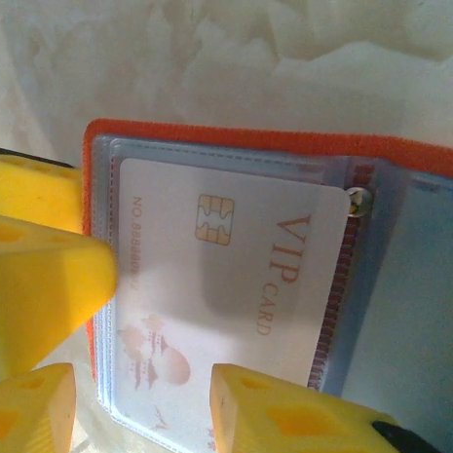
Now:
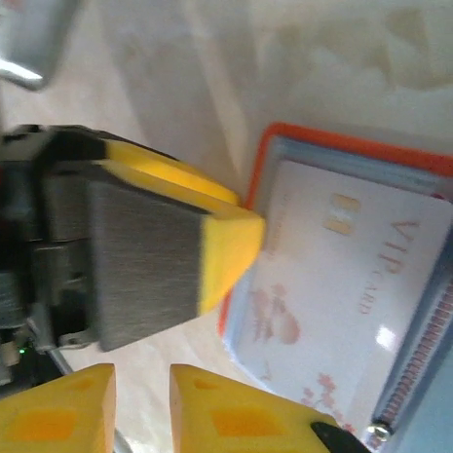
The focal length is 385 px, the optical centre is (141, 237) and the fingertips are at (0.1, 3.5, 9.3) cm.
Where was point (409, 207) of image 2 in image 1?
[296, 200]
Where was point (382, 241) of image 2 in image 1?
[270, 246]
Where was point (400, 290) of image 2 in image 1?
[303, 302]
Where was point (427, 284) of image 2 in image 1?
[329, 293]
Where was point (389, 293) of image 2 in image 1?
[289, 307]
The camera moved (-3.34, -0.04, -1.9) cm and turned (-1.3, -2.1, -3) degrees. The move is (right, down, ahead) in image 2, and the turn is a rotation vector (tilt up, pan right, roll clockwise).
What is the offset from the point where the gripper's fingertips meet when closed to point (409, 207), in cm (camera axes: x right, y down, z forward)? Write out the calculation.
Same point in image 1: (296, 200)
Lens distortion: small
With the camera's turn undone = (296, 200) rotated by (1.3, 2.1, 3) degrees = (315, 199)
Parallax in x = 315 - 409 = -94 px
Pixels from centre = 315 - 141 = 174 px
Depth = (focal length * move right - pixels from centre * move ahead) / parallax = (385 * (-3.34) - 174 * (-1.9)) / (-94) = (-1285.9 - (-330.6)) / (-94) = -955.3 / (-94) = 10.2 cm
Right of the camera = (x - centre x) * depth / focal length = (409 - 141) * 10.2 / 385 = 7.1 cm
Down from the camera = (y - centre y) * depth / focal length = (207 - 237) * 10.2 / 385 = -0.8 cm
Offset = (right, down, depth) - fingertips = (7.1, -0.8, 10.2) - (0.1, 3.5, 9.3) = (7.0, -4.3, 0.9) cm
Is that point where the fingertips would close? no
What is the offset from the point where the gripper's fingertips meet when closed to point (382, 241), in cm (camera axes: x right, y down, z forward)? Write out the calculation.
Same point in image 1: (270, 246)
Lens distortion: small
With the camera's turn undone = (270, 246) rotated by (1.3, 2.1, 3) degrees = (285, 245)
Parallax in x = 285 - 382 = -97 px
Pixels from centre = 285 - 141 = 144 px
Depth = (focal length * move right - pixels from centre * move ahead) / parallax = (385 * (-3.34) - 144 * (-1.9)) / (-97) = (-1285.9 - (-273.6)) / (-97) = -1012.3 / (-97) = 10.4 cm
Right of the camera = (x - centre x) * depth / focal length = (382 - 141) * 10.4 / 385 = 6.5 cm
Down from the camera = (y - centre y) * depth / focal length = (241 - 237) * 10.4 / 385 = 0.1 cm
Offset = (right, down, depth) - fingertips = (6.5, 0.1, 10.4) - (0.1, 3.5, 9.3) = (6.4, -3.4, 1.1) cm
Is that point where the fingertips would close? no
